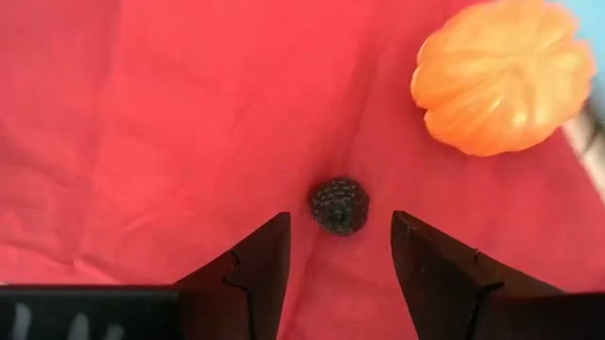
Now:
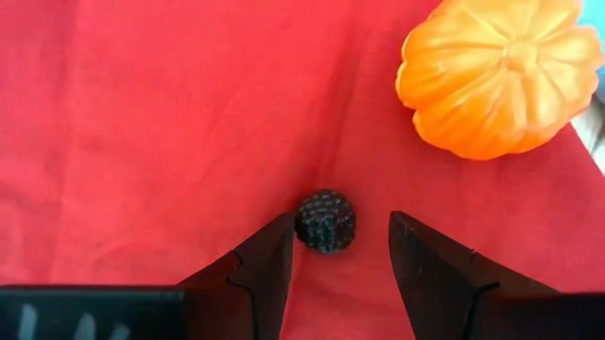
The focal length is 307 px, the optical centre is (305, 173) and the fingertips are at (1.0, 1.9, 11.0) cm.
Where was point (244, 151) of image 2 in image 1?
[267, 140]
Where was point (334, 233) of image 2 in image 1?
[350, 213]
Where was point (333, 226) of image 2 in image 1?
[350, 206]
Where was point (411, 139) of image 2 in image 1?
[422, 135]
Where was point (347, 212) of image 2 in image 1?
[361, 197]
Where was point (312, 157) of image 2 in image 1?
[330, 147]
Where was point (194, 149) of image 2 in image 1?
[220, 137]
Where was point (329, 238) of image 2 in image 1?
[346, 217]
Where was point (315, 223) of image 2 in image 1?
[333, 204]
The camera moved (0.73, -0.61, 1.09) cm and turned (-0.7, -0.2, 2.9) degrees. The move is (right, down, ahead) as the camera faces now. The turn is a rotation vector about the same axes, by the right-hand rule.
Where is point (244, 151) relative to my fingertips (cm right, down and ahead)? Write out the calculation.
Match in image 1: (267, 140)
Lens distortion: small
With the camera's turn undone = (267, 140) rotated by (0.7, 0.2, -2.9) degrees = (266, 138)
Shift in x = 266 - 244 = 22 px
Pixels from centre = 266 - 305 = -39 px
Depth = (focal length * move right - pixels from centre * move ahead) / shift = (307 * 0.73 - (-39) * 1.09) / 22 = (224.11 - (-42.51)) / 22 = 266.62 / 22 = 12.1 cm
Right of the camera = (x - centre x) * depth / focal length = (244 - 305) * 12.1 / 307 = -2.4 cm
Down from the camera = (y - centre y) * depth / focal length = (151 - 173) * 12.1 / 307 = -0.9 cm
From the fingertips = (right, down, depth) - fingertips = (-2.4, -0.9, 12.1) - (1.0, 1.9, 11.0) = (-3.4, -2.8, 1.1) cm
If I closed now, would that point be between the fingertips? no
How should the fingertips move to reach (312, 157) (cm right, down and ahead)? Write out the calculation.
Match in image 1: (330, 147)
Lens distortion: small
With the camera's turn undone = (330, 147) rotated by (0.7, 0.2, -2.9) degrees = (330, 142)
Shift in x = 330 - 312 = 18 px
Pixels from centre = 330 - 305 = 25 px
Depth = (focal length * move right - pixels from centre * move ahead) / shift = (307 * 0.73 - 25 * 1.09) / 18 = (224.11 - 27.25) / 18 = 196.86 / 18 = 10.9 cm
Right of the camera = (x - centre x) * depth / focal length = (312 - 305) * 10.9 / 307 = 0.2 cm
Down from the camera = (y - centre y) * depth / focal length = (157 - 173) * 10.9 / 307 = -0.6 cm
From the fingertips = (right, down, depth) - fingertips = (0.2, -0.6, 10.9) - (1.0, 1.9, 11.0) = (-0.8, -2.5, -0.1) cm
If I closed now, would that point be between the fingertips? no
